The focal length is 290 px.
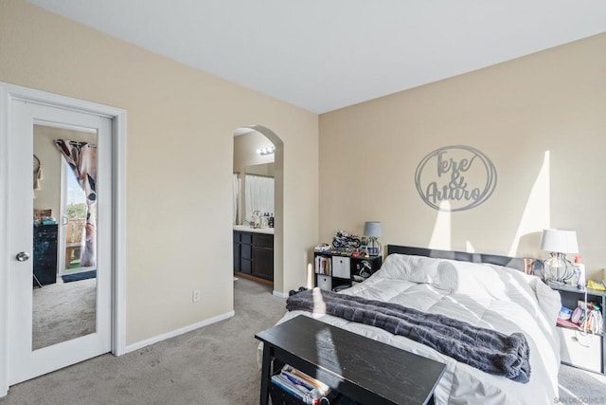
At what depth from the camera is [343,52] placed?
2.78m

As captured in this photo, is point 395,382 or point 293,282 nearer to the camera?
point 395,382

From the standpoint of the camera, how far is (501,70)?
9.81ft

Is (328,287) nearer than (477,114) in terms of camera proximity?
No

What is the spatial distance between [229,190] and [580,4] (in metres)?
3.45

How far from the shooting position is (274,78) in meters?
3.33

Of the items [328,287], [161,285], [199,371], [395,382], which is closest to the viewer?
[395,382]

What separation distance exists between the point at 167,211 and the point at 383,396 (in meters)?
2.49

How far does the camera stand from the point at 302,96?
12.7 ft

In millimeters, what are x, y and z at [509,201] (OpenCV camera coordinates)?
(2098, -10, 2934)

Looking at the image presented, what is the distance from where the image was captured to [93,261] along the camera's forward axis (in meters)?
2.53

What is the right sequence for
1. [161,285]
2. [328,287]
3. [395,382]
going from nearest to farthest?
[395,382], [161,285], [328,287]

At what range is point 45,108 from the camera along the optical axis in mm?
2258

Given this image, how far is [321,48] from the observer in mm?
2707

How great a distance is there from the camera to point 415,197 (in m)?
3.58

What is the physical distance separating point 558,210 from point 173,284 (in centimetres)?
375

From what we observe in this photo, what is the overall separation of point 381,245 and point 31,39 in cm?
392

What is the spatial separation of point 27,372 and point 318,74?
12.0 ft

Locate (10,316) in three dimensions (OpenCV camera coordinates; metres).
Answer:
(-2.13, 0.83, 2.11)

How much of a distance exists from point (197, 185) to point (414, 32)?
99.4 inches

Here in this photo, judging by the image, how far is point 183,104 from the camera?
3.01 m

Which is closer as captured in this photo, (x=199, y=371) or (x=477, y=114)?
(x=199, y=371)

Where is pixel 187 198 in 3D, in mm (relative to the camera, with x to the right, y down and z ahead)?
(-1209, -40, 3041)
